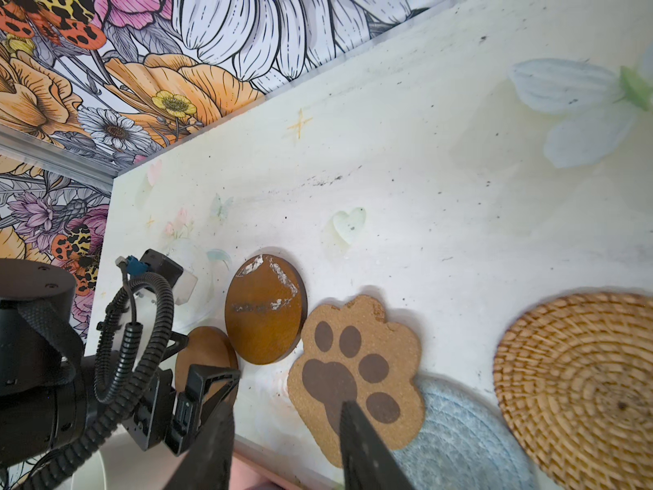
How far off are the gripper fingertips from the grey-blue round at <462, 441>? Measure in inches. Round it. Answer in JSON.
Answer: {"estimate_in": 6}
